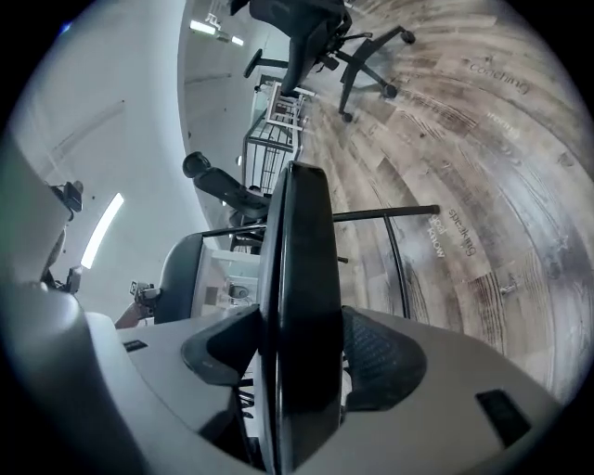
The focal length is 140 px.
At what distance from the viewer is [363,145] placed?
0.630 m

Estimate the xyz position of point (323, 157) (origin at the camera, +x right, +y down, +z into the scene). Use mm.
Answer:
(214, -729, 1162)

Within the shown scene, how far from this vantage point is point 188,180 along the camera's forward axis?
2461 millimetres

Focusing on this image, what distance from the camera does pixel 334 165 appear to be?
3.074 ft

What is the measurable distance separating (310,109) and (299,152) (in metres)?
0.767

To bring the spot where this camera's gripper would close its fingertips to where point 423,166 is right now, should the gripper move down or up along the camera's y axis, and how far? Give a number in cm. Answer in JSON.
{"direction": "up", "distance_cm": 27.8}

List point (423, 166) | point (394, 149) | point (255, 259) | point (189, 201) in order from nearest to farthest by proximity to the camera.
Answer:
point (423, 166) < point (394, 149) < point (255, 259) < point (189, 201)

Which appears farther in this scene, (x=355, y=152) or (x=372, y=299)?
(x=355, y=152)

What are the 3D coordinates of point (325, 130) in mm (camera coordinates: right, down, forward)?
(249, -1050, 1165)

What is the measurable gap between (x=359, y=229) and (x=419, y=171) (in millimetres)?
364

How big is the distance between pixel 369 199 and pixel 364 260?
273mm

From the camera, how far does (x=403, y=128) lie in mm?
388

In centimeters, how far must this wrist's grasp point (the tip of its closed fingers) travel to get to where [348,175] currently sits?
82.6

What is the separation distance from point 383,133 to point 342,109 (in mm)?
431

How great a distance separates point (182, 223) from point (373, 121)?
491.6cm

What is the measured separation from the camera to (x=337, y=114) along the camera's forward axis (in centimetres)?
92.3

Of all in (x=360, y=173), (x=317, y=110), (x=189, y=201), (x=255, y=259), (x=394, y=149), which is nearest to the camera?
(x=394, y=149)

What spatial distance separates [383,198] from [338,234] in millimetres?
374

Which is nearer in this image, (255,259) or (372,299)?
(372,299)

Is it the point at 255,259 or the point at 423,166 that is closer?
the point at 423,166

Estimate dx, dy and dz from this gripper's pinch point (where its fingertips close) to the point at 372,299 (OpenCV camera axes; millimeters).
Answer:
(302, 198, 399)

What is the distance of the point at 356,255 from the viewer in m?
0.650

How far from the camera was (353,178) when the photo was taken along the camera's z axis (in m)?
0.715

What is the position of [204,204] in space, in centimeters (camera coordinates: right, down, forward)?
(-263.5, -91.2, 339.5)

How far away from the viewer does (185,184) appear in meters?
2.518

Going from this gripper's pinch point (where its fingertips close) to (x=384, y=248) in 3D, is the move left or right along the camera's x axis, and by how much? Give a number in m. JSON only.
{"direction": "right", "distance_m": 0.334}

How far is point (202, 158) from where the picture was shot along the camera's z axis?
0.936 meters
